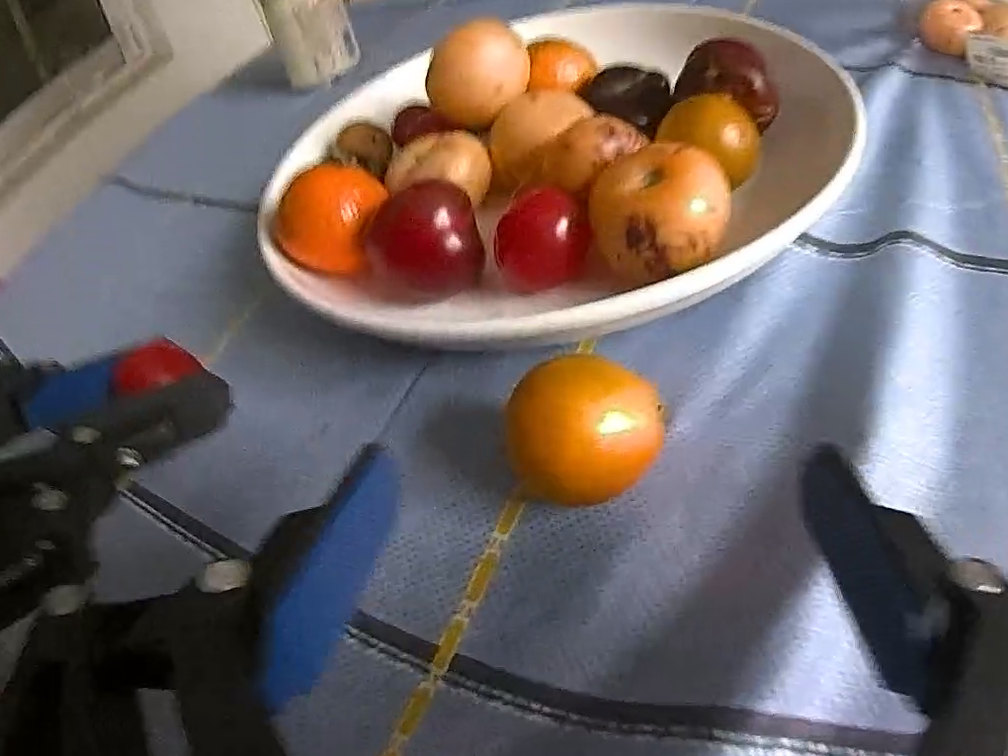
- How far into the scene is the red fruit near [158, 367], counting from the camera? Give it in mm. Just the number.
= 142
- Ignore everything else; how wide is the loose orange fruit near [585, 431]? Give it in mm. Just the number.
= 39
